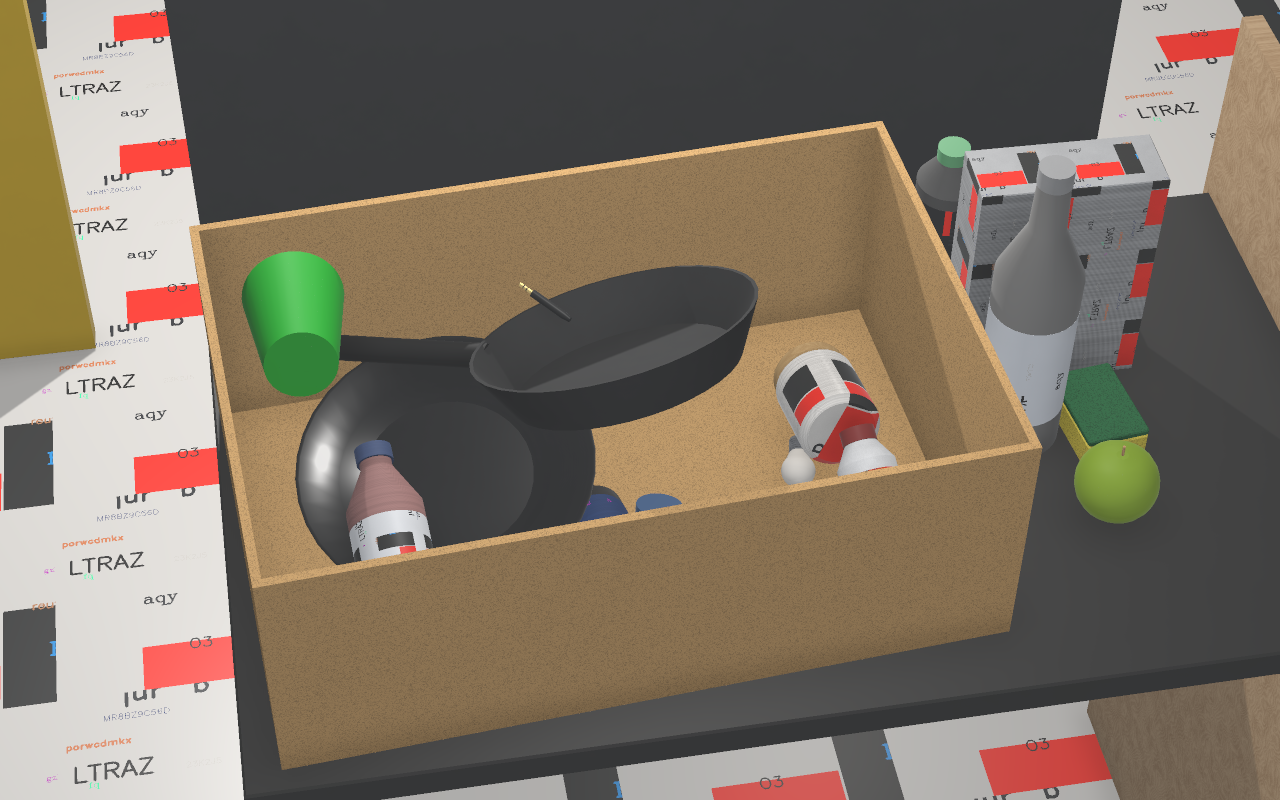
Q1. Determine whether the jar at <822, 398> is located at a distance greater than 100 centimetres from the camera. Return a boolean.
A1. true

Q2. Tell me if the point at <736, 756> is farther away than the sponge at <1099, 410>. Return a boolean.
A2. true

Q3. From where this photo was taken, how far away is the bulb at <797, 464>? [cm]
A3. 212

